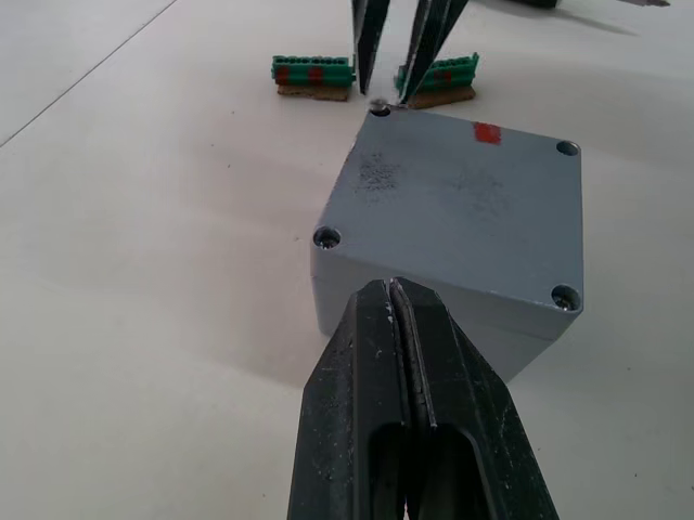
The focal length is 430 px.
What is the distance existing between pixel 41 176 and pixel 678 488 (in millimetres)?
272

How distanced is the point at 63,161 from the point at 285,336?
14.4cm

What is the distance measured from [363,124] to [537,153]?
57 millimetres

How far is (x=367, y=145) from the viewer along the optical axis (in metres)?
0.136

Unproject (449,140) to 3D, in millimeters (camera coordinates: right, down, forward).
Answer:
(33, -38, 139)

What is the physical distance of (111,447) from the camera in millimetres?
128

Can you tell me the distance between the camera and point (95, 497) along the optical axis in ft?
0.393

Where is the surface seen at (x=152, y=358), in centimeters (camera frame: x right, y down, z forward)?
(-6.7, 3.4, 14.5)

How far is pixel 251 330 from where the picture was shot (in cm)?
15.2

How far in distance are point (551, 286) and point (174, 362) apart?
12.0 cm

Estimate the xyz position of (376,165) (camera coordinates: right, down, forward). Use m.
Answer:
(0.009, -0.029, 0.131)

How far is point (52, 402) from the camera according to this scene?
0.443 ft

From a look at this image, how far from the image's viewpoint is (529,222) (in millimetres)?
119

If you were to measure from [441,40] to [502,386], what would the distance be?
13.8 centimetres

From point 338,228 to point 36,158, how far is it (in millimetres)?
175

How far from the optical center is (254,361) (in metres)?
0.145

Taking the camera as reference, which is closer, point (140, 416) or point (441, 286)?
point (441, 286)

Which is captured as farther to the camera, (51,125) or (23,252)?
(51,125)

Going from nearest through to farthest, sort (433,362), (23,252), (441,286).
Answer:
(433,362), (441,286), (23,252)

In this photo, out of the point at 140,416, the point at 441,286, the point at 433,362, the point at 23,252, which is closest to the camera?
the point at 433,362

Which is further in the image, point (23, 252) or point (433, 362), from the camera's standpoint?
point (23, 252)

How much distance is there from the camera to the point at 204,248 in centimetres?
17.1

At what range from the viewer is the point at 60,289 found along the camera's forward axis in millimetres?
159
